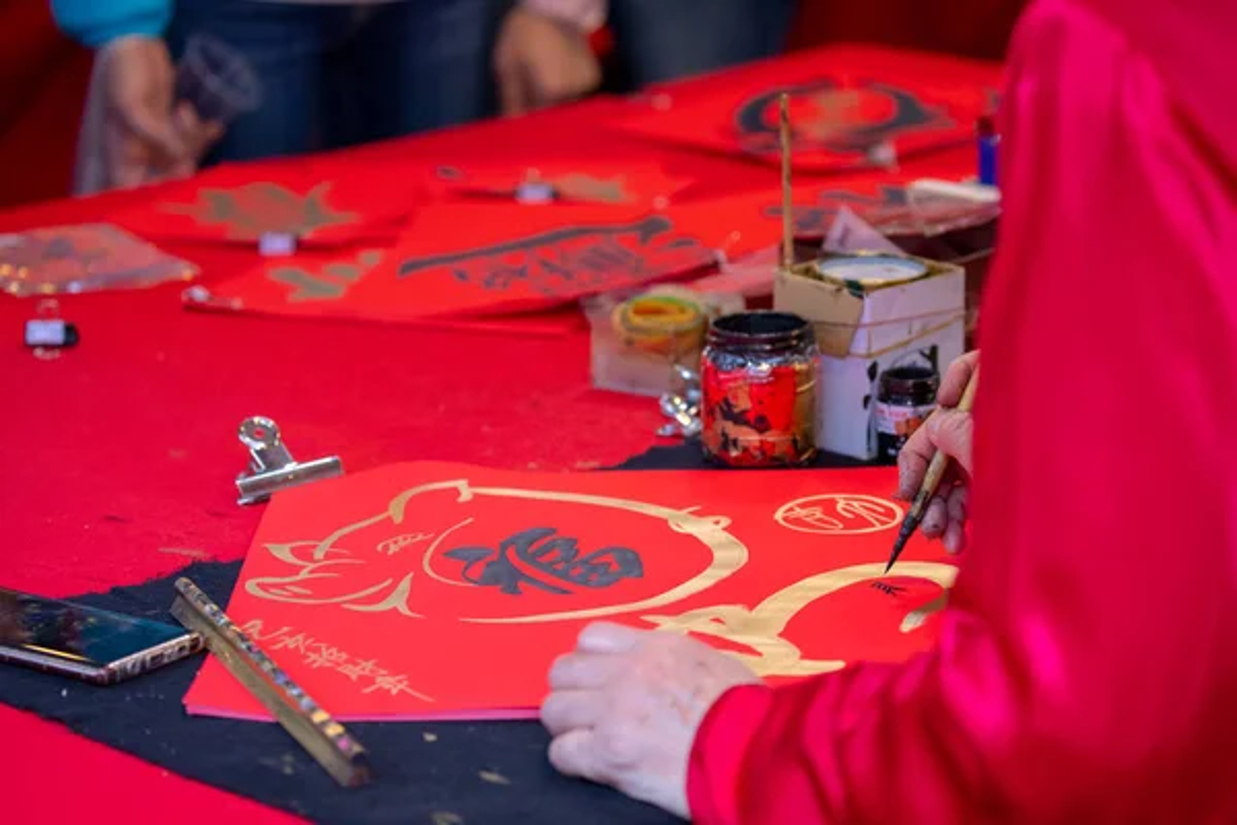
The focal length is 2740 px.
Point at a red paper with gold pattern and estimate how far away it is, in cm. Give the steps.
Location: (563, 568)
Endpoints: (229, 605), (941, 555)
Size in the image = √((941 - 229)² + (605 - 555)²) = 714 px
Actual size ≈ 37.6 cm
Distance from the camera = focal length · actual size / size in the image = 2740 · 37.6 / 714 = 144.3 cm
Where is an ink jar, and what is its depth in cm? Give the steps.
Location: (759, 390)
Endpoints: (757, 467), (761, 312)
Size in the image = √((761 - 757)² + (467 - 312)²) = 155 px
Actual size ≈ 9.1 cm
Distance from the camera = focal length · actual size / size in the image = 2740 · 9.1 / 155 = 160.9 cm
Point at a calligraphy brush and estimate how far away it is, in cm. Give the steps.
Location: (930, 481)
Endpoints: (887, 572), (978, 366)
Size in the image = √((978 - 887)² + (572 - 366)²) = 225 px
Actual size ≈ 11.6 cm
Distance from the camera = focal length · actual size / size in the image = 2740 · 11.6 / 225 = 141.3 cm
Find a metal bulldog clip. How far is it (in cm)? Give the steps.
Location: (277, 463)
Endpoints: (242, 442), (341, 475)
Size in the image = √((341 - 242)² + (475 - 442)²) = 104 px
Actual size ≈ 6.2 cm
Distance from the camera = focal length · actual size / size in the image = 2740 · 6.2 / 104 = 163.3 cm
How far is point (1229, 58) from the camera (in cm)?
112.9
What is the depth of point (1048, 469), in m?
1.138
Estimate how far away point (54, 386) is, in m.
1.820
